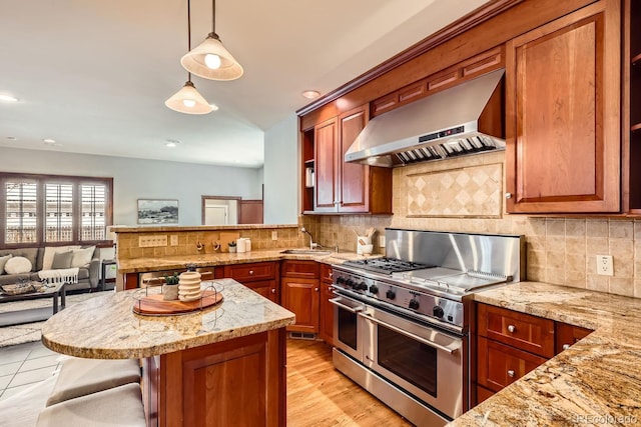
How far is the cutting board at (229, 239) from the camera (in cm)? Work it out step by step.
Edge pixels: (227, 230), (227, 252)
Real span: about 23.4 cm
Apparent span = 252 - 230 = 22 px
Focal length: about 320 px
Distance = focal length * real span / apparent span = 320 * 23.4 / 22 = 340.4 cm
